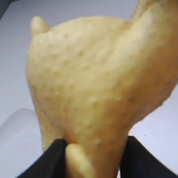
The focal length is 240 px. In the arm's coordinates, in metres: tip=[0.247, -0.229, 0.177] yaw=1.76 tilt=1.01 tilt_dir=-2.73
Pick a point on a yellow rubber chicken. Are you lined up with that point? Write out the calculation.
Yellow rubber chicken: at (103, 92)
Spot straight below the gripper: (95, 164)
Error right in the image ~ 0.019 m
Error up in the image ~ 0.007 m
Image right, in the arm's axes = (cos(yaw), sin(yaw)) = (cos(1.76), sin(1.76)) = (-0.188, 0.982)
Image up, in the arm's axes = (-sin(yaw), cos(yaw)) = (-0.982, -0.188)
Move = error right * image right + error up * image up = 0.019 * (-0.188, 0.982) + 0.007 * (-0.982, -0.188) = (-0.010, 0.017) m
Target = tip + move = (0.247, -0.229) + (-0.010, 0.017) = (0.237, -0.212) m
Distance to move = sqrt((-0.010)**2 + 0.017**2) = 0.01972 m
Lined up (within 0.02 m)? 0.01972 < 0.02, so yes
